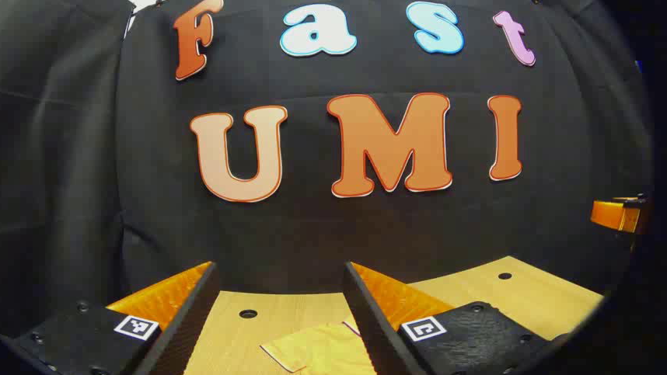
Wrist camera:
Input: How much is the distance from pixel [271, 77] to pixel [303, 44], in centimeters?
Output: 16.0cm
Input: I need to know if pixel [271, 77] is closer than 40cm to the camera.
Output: no
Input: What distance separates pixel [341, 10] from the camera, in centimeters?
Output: 62.1cm
